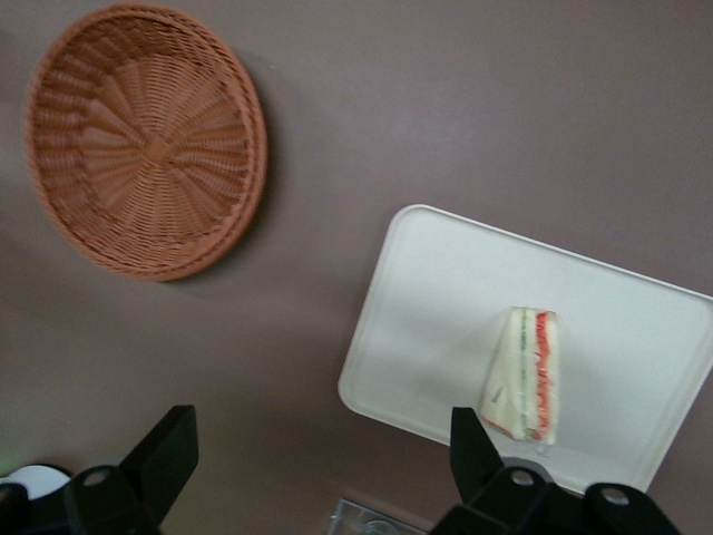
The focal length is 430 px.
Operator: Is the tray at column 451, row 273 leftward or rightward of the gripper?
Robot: right
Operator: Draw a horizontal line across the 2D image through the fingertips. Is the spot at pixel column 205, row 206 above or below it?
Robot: Above
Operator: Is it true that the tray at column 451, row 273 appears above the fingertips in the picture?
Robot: Yes
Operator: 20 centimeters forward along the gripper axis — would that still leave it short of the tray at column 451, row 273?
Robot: Yes
